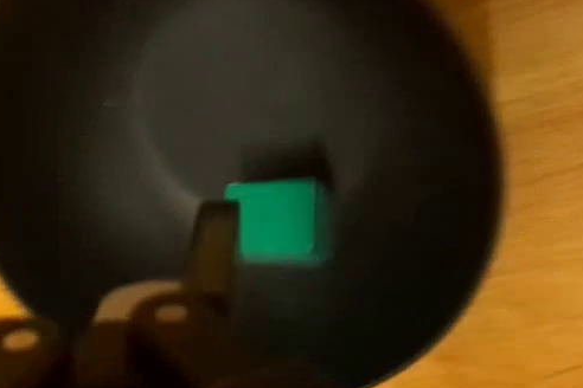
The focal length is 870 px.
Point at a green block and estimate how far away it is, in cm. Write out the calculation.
Position in the image: (282, 221)
Opposite edges: (275, 179), (280, 264)
Size in pixels = sqrt((280 - 275)^2 + (264 - 179)^2) = 85 px
True size: about 3.2 cm
Distance = focal length * true size / size in pixels = 870 * 3.2 / 85 = 32.8 cm
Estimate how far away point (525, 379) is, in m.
0.350
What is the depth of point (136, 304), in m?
0.119
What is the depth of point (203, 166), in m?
0.333
